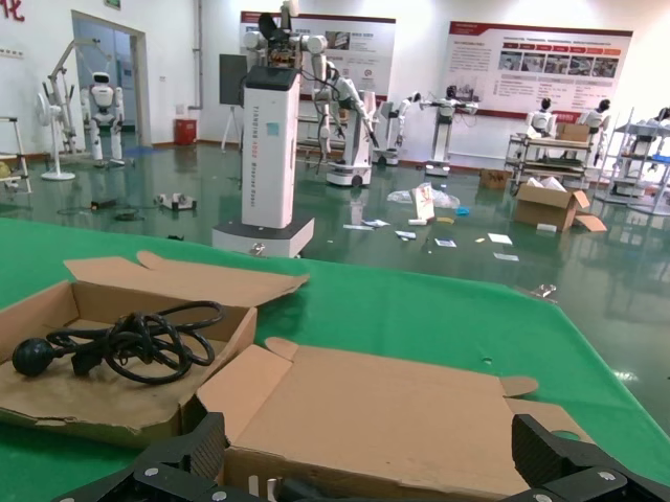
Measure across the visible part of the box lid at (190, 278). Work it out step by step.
Actual size ≈ 31.5 cm
Edge pixels: (67, 260), (288, 293)
Size in the image = √((288 - 67)² + (293 - 260)²) = 223 px
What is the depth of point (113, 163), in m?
5.565
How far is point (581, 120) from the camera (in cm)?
564.3
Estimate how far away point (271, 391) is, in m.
0.382
